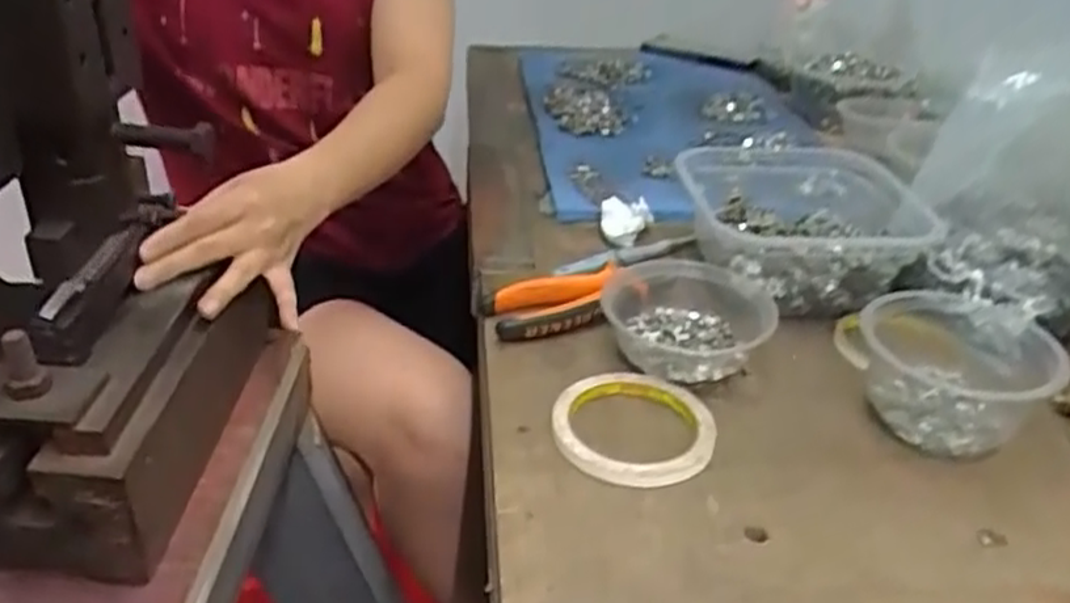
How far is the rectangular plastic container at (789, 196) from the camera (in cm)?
72.8
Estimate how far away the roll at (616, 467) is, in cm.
54.6
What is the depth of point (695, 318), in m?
0.595
